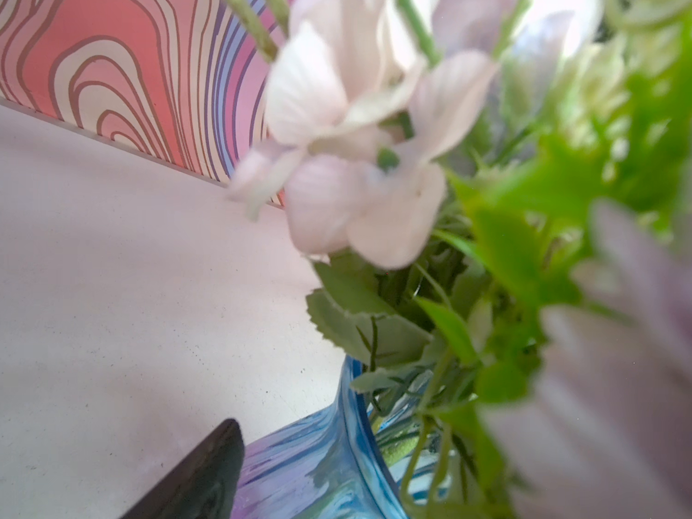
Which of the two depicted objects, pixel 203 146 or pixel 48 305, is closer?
pixel 48 305

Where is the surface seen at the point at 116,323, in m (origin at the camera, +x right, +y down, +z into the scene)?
(-0.202, 0.054, 0.296)

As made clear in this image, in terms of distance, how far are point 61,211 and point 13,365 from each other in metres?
0.15

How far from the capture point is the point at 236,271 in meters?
0.42

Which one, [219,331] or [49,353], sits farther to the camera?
[219,331]

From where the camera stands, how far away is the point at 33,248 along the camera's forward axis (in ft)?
0.97

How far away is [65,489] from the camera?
215mm

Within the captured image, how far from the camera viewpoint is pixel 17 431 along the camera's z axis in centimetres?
22.1

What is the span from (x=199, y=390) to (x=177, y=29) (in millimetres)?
398

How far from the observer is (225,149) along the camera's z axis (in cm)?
52.2

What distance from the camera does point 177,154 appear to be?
50.2 centimetres

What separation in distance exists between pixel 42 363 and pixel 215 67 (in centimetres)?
37.3

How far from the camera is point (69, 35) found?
0.38 metres

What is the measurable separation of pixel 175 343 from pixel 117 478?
0.11 metres

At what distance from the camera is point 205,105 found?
1.543 feet

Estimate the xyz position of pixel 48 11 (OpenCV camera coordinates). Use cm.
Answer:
(-31.2, -24.4, 36.1)

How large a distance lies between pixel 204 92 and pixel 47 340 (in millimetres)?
344

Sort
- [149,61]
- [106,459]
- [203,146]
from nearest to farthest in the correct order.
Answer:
1. [106,459]
2. [149,61]
3. [203,146]

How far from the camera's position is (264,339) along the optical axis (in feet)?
1.25

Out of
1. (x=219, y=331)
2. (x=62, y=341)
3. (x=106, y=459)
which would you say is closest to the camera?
(x=106, y=459)

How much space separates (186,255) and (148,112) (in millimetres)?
209

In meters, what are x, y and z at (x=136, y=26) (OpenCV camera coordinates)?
(-0.242, -0.255, 0.389)

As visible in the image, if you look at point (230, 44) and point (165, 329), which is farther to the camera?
point (230, 44)
